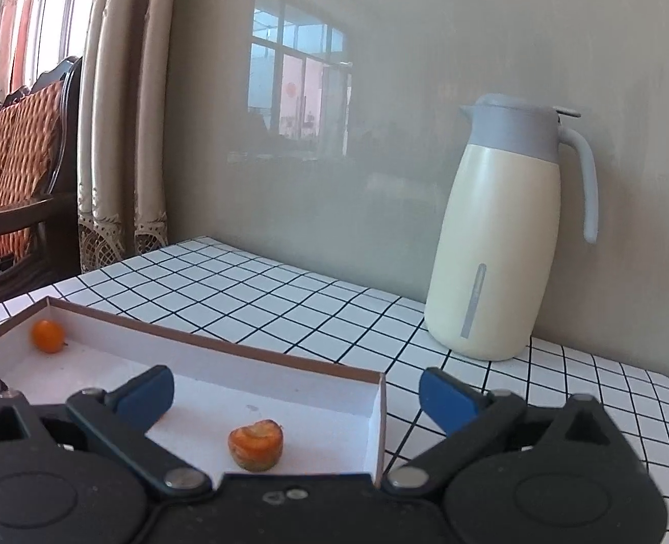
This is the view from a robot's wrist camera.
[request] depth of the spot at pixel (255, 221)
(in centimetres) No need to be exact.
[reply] 62 cm
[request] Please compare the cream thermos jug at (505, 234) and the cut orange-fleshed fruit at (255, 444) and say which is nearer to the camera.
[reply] The cut orange-fleshed fruit
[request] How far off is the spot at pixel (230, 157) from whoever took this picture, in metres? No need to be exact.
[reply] 0.62 m
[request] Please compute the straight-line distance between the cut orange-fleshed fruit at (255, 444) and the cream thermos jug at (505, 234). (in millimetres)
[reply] 285 mm
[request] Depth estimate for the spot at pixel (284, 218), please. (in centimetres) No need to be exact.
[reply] 59 cm
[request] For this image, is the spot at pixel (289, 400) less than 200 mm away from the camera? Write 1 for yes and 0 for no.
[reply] 0
